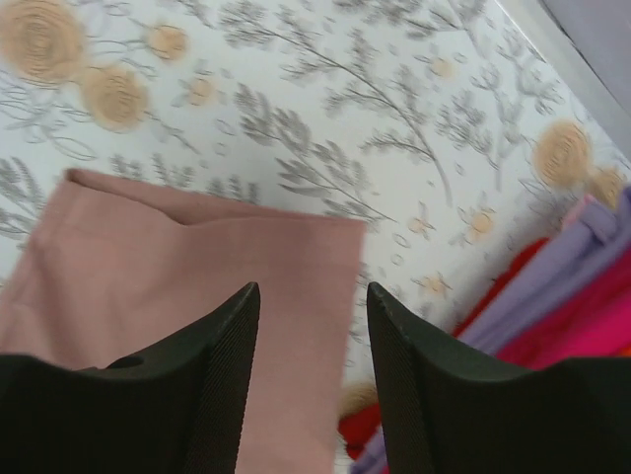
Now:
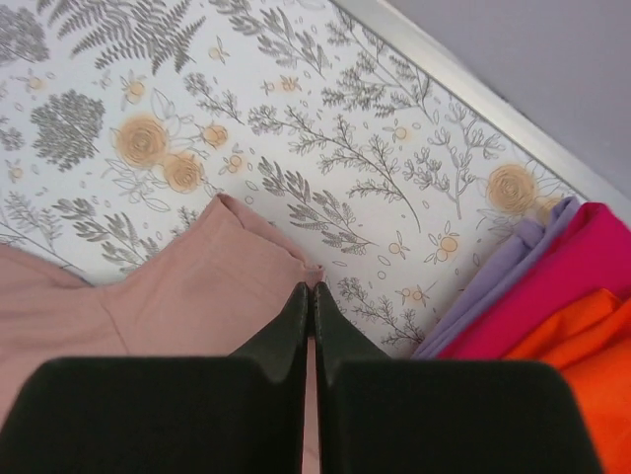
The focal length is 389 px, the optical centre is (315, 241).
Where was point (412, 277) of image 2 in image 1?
[434, 263]
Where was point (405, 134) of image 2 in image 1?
[443, 69]
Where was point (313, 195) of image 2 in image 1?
[313, 147]
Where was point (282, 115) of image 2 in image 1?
[272, 19]
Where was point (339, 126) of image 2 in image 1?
[355, 48]
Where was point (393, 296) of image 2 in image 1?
[409, 286]
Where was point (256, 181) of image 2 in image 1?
[232, 121]
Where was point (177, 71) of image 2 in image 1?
out of view
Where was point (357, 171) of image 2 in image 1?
[375, 116]
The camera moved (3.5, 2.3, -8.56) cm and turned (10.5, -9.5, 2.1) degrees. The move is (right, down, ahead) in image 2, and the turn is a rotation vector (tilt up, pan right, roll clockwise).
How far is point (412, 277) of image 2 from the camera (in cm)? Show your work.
Same point in image 1: (434, 263)
Lens distortion: small
Corrected for the turn = (434, 263) rotated by (-10.5, 9.5, -2.1) degrees = (516, 334)
Parallax in x = 516 - 412 = 104 px
Pixels from centre = 516 - 315 = 201 px
Depth = (focal length · move right - pixels from centre · move ahead) / parallax = (389 · 3.5 - 201 · (-8.56)) / 104 = (1361.5 - (-1720.56)) / 104 = 3082.06 / 104 = 29.6 cm
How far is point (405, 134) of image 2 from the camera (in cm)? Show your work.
Same point in image 1: (443, 69)
Lens distortion: small
Corrected for the turn = (443, 69) rotated by (-10.5, 9.5, -2.1) degrees = (503, 135)
Parallax in x = 503 - 405 = 98 px
Pixels from centre = 503 - 315 = 188 px
Depth = (focal length · move right - pixels from centre · move ahead) / parallax = (389 · 3.5 - 188 · (-8.56)) / 98 = (1361.5 - (-1609.28)) / 98 = 2970.78 / 98 = 30.3 cm
